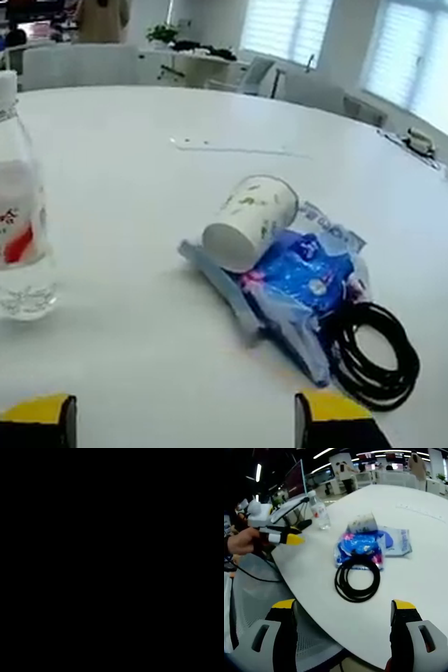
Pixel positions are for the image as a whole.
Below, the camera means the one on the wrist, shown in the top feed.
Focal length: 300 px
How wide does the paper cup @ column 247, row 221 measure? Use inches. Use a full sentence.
Width-wise, the paper cup @ column 247, row 221 comes in at 2.0 in.
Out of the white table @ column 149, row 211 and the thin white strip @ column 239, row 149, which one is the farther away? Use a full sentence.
In terms of distance to the camera, between the white table @ column 149, row 211 and the thin white strip @ column 239, row 149 the larger belongs to the thin white strip.
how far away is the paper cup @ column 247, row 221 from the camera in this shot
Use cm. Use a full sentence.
From the viewpoint of this photo, the paper cup @ column 247, row 221 is 23.6 cm away.
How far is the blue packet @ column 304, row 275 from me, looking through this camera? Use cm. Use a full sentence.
From the viewpoint of this photo, the blue packet @ column 304, row 275 is 26.9 cm away.
